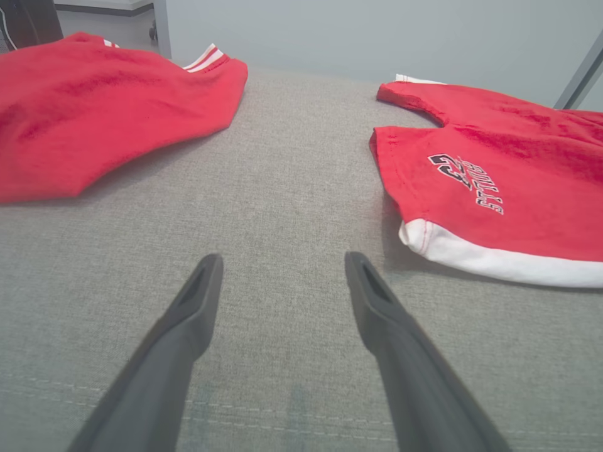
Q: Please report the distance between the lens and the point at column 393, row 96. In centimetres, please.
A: roughly 36 cm
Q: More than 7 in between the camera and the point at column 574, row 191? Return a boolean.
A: true
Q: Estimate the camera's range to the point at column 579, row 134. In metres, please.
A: roughly 0.33 m
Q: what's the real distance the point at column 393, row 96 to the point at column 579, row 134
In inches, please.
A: roughly 8 in
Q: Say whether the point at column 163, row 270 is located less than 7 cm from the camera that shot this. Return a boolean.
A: false
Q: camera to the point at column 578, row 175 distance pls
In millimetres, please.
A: roughly 276 mm
